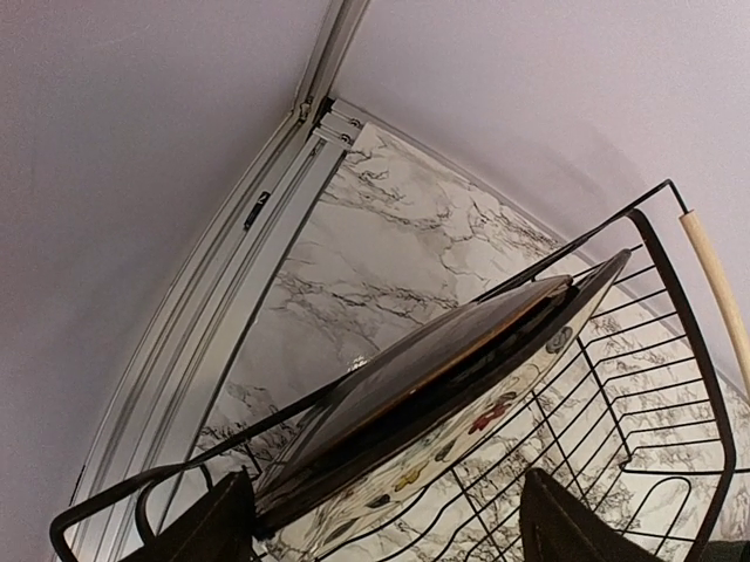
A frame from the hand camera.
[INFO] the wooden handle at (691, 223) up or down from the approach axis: up
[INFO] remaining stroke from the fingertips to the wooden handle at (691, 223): 0.212 metres
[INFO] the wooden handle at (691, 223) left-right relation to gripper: right
